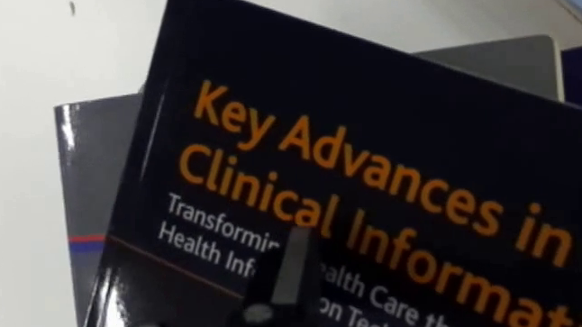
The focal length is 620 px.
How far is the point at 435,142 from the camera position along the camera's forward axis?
0.129m

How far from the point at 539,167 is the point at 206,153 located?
0.079m

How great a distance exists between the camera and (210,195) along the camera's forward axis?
0.155 meters

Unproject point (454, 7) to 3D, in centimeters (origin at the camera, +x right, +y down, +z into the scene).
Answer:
(6.8, -6.5, 25.0)

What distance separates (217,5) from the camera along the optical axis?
152mm

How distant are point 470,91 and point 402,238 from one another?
0.115 feet

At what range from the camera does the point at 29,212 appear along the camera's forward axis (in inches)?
14.84

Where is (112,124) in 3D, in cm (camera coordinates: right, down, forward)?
(-5.4, -1.2, 19.8)

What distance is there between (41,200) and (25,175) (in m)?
0.019

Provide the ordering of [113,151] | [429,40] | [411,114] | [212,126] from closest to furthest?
[411,114] < [212,126] < [113,151] < [429,40]

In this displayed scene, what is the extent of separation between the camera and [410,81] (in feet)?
0.432

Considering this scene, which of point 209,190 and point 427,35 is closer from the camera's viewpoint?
point 209,190

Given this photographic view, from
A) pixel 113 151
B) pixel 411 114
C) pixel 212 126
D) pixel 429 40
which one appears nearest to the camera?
pixel 411 114

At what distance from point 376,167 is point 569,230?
0.141ft

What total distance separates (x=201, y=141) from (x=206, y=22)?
29 mm

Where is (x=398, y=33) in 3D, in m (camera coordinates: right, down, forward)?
(0.047, -0.056, 0.263)

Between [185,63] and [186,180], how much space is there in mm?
29

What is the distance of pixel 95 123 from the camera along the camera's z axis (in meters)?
0.200

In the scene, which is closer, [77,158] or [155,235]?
[155,235]

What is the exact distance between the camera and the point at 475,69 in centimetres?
14.9

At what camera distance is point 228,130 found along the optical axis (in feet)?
0.500

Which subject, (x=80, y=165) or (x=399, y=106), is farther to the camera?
(x=80, y=165)

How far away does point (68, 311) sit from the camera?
0.365m
